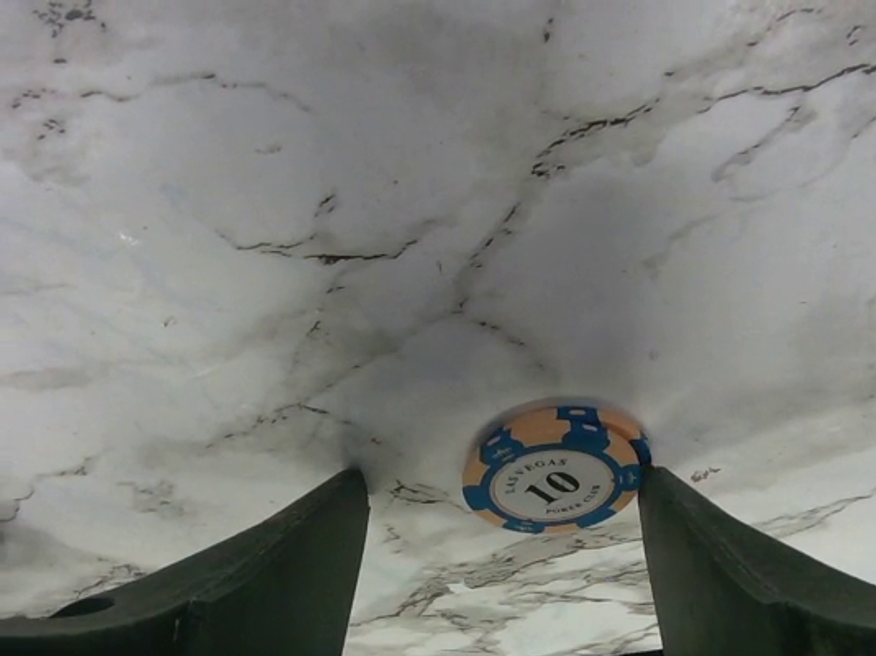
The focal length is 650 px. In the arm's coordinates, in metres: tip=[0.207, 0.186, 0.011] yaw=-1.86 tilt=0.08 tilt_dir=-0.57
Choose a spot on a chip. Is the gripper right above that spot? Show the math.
Chip: at (555, 468)
Where the gripper would land: (503, 482)
Error right in the image: about 0.012 m
Error up in the image: about 0.010 m
Image right, in the arm's axes = (cos(yaw), sin(yaw)) = (cos(-1.86), sin(-1.86)) = (-0.285, -0.958)
Image up, in the arm's axes = (-sin(yaw), cos(yaw)) = (0.958, -0.285)
Move = error right * image right + error up * image up = 0.012 * (-0.285, -0.958) + 0.010 * (0.958, -0.285) = (0.006, -0.014) m
Goal = tip + move = (0.207, 0.186) + (0.006, -0.014) = (0.213, 0.172) m
Distance to move = sqrt(0.006^2 + (-0.014)^2) = 0.015 m
Lined up (within 0.02 m)? 0.015 < 0.02, so yes
